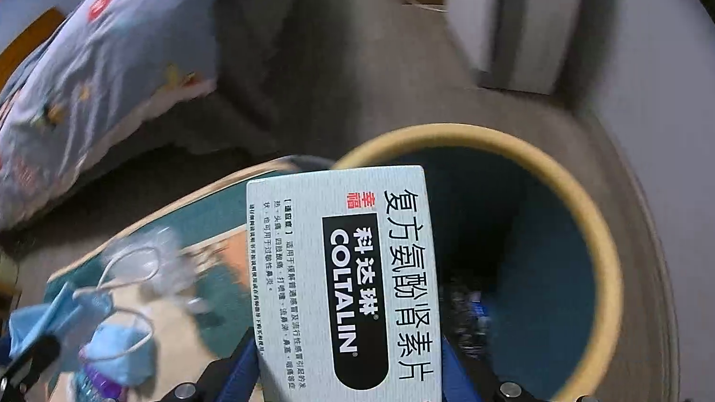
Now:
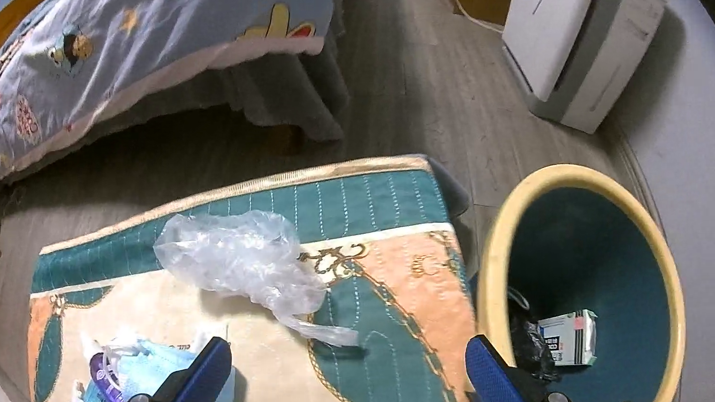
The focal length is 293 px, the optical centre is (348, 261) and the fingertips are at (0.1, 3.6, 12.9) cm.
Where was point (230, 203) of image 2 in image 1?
[155, 223]
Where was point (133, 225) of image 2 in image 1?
[102, 249]
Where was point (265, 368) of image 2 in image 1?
[170, 336]
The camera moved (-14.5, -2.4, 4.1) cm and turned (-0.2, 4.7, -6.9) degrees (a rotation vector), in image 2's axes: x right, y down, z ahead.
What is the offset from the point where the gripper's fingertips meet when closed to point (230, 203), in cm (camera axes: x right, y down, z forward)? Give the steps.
In image 1: (155, 223)
Lens distortion: too large to triangulate
Depth by eye: about 22.8 cm
Right of the camera: about -9.9 cm
Down from the camera: about -4.9 cm
From the fingertips = (right, down, depth) - fingertips = (-9.9, -4.9, 22.8) - (0.1, 3.6, 12.9) = (-10.0, -8.5, 9.9) cm
Would closing now pinch that exact spot? no
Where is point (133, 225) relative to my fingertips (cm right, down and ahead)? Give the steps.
In image 1: (102, 249)
Lens distortion: too large to triangulate
Depth by eye: about 22.4 cm
Right of the camera: about -20.6 cm
Down from the camera: about -3.4 cm
From the fingertips = (right, down, depth) - fingertips = (-20.6, -3.4, 22.4) - (0.1, 3.6, 12.9) = (-20.7, -7.0, 9.5) cm
Would closing now pinch that exact spot? no
